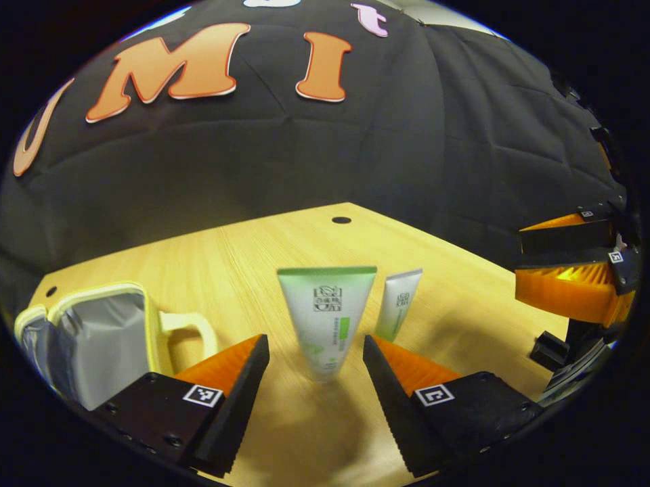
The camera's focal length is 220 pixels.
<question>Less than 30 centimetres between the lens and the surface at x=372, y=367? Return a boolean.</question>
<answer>True</answer>
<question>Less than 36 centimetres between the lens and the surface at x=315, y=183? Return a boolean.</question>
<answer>False</answer>
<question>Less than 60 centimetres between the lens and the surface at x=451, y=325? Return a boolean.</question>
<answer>True</answer>
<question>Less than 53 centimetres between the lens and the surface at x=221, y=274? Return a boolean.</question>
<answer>True</answer>
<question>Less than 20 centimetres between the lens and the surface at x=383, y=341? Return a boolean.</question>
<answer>True</answer>
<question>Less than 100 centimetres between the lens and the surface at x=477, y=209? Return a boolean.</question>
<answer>True</answer>
